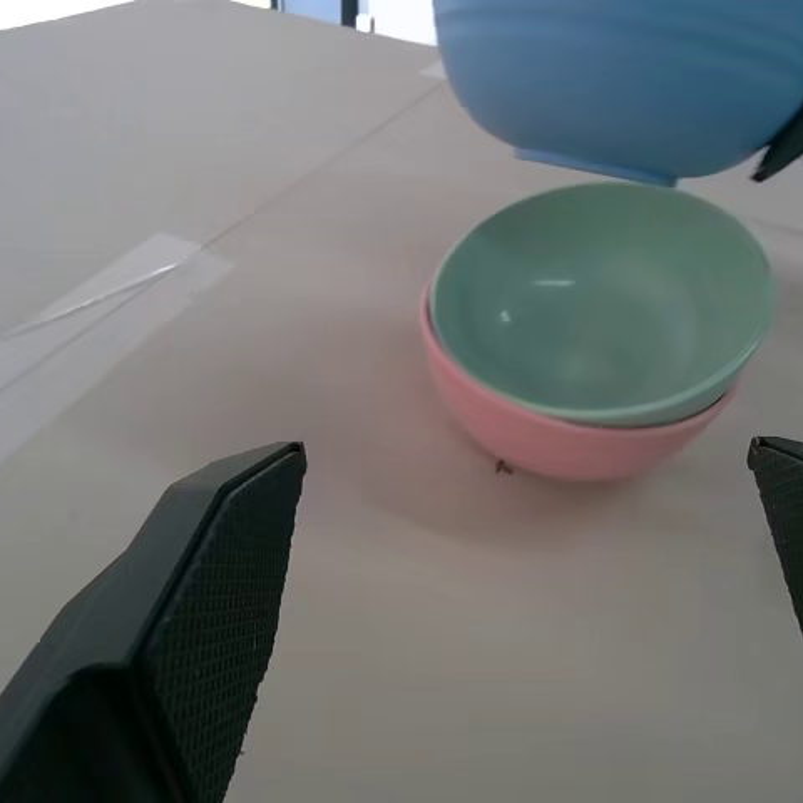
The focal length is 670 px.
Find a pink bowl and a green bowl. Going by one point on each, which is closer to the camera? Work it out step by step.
Pink bowl: at (562, 439), depth: about 22.0 cm
Green bowl: at (603, 303), depth: about 29.9 cm
Depths: 22.0 < 29.9
Closer: pink bowl
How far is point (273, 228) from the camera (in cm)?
40.5
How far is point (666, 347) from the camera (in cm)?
28.2
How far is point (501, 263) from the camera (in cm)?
28.8
